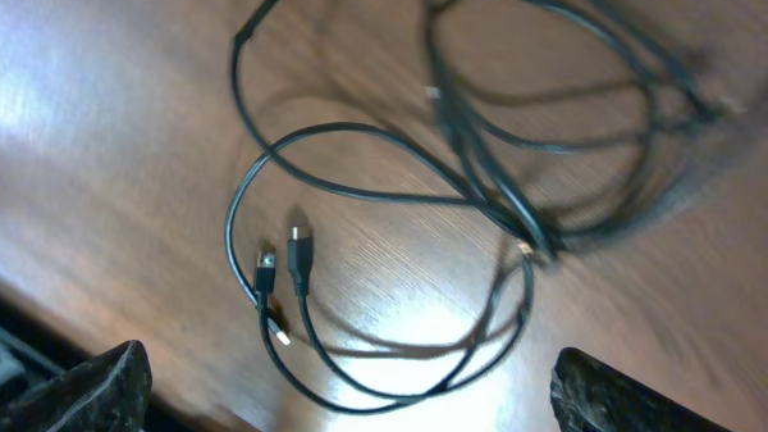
- From where this photo was taken, how far away is the small plug located at (300, 242)? In cm, please. Answer in a sentence.
- Relative to the camera, the small plug located at (300, 242) sits at a depth of 31 cm.
- The small plug located at (300, 242), left or right of the fingertips, and how much? In cm, please. Answer in a sentence.
- The lateral move that lines the hand up with the small plug located at (300, 242) is 4 cm left.
